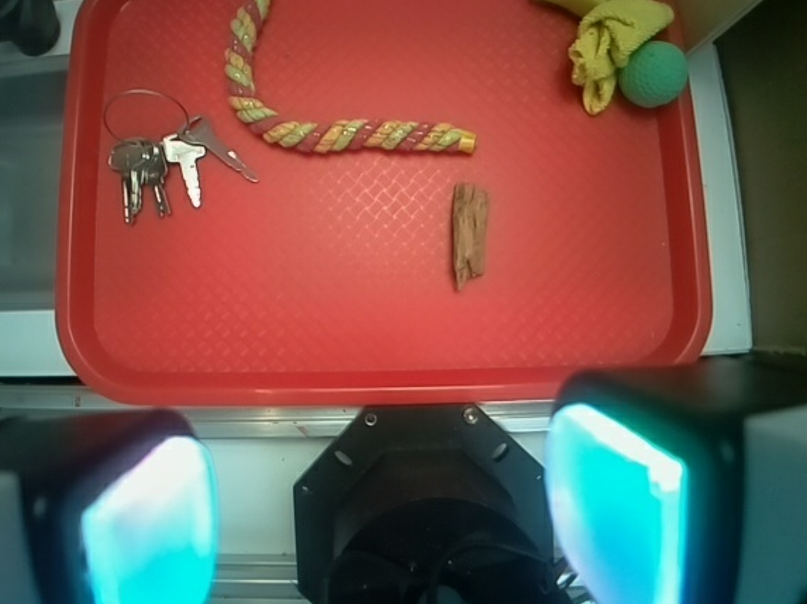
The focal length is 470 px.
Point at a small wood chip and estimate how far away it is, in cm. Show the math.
Pixel: (469, 234)
Edge pixels: (470, 183), (470, 279)
Size in pixels = 279 − 183 = 96 px
True size ≈ 6.0 cm
Distance from the camera = focal length × true size / size in pixels = 470 × 6.0 / 96 = 29.4 cm
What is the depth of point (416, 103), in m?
0.302
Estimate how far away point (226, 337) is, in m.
0.289
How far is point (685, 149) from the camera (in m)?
0.288
